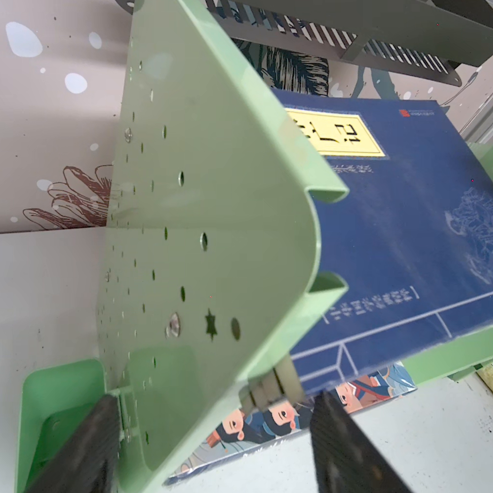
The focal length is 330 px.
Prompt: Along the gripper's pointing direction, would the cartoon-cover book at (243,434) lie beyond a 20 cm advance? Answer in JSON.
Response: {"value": false}

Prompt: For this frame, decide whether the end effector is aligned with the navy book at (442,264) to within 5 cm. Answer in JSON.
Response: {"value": false}

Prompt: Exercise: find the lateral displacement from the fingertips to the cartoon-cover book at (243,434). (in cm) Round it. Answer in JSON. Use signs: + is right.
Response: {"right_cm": 2}

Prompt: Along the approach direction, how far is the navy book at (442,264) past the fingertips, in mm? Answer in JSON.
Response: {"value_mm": 70}

